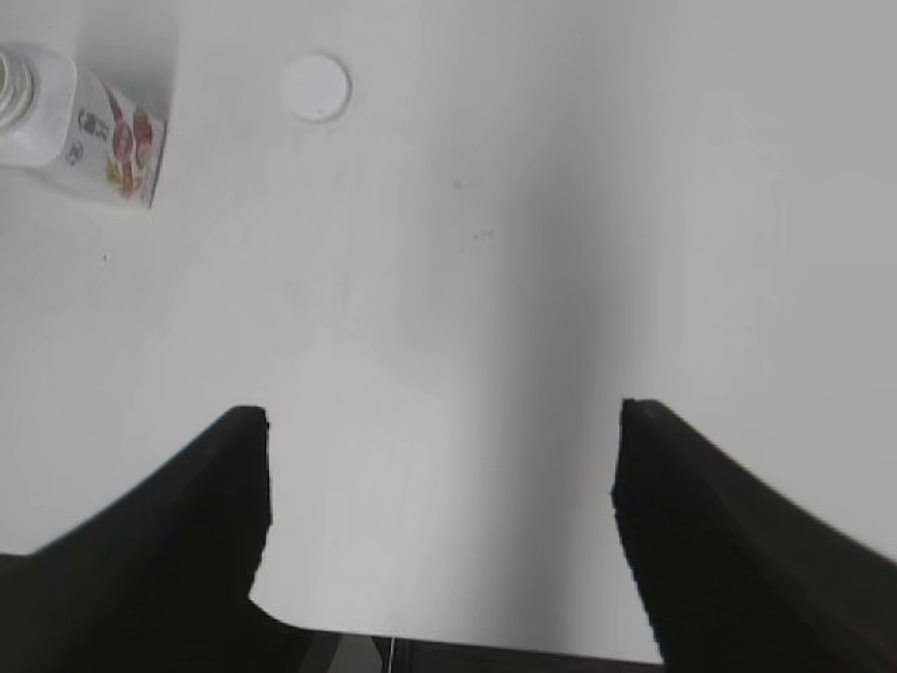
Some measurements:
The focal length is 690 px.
[request] I'm about to grab the cap. How wide is it?
[a] 4.2 cm
[b] 8.8 cm
[reply] [a]
[request] Which has the larger distance to the camera, the cap or the bottle?
[a] the cap
[b] the bottle
[reply] [a]
